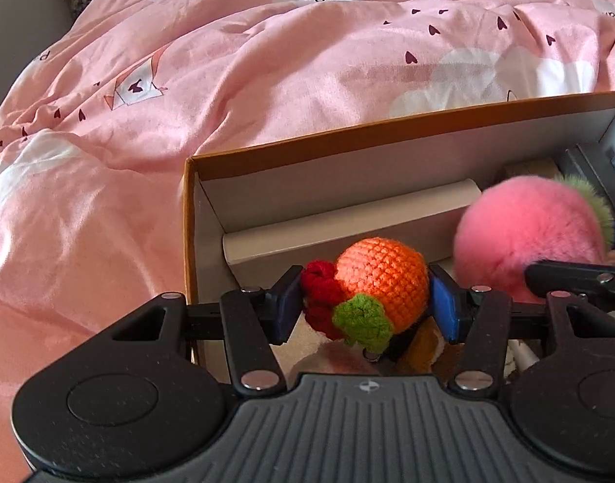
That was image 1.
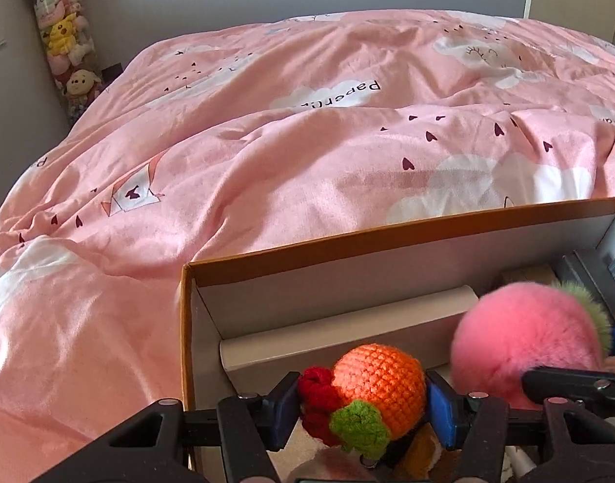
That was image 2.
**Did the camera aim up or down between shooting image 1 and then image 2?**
Up

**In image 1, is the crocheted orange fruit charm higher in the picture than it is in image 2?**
Yes

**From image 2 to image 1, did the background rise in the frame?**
Yes

